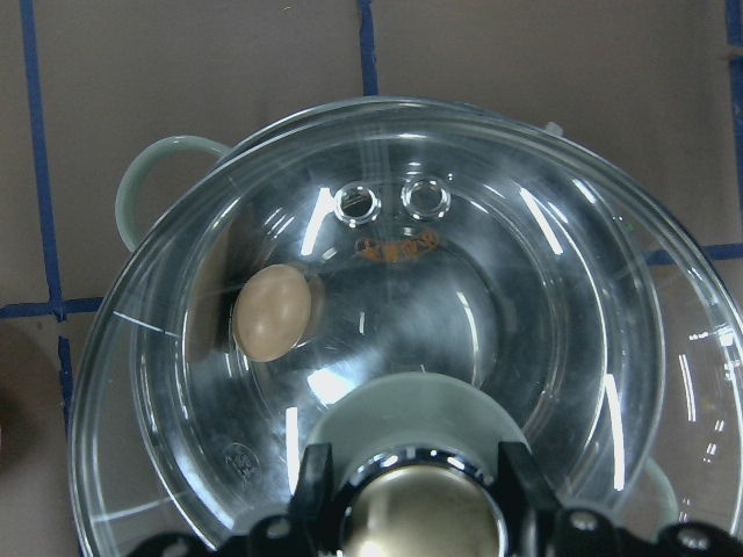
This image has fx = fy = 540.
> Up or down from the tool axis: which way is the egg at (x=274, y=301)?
The gripper should go up.
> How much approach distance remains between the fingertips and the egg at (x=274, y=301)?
102 mm in the pointing direction.
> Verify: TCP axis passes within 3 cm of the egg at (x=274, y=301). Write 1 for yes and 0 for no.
0
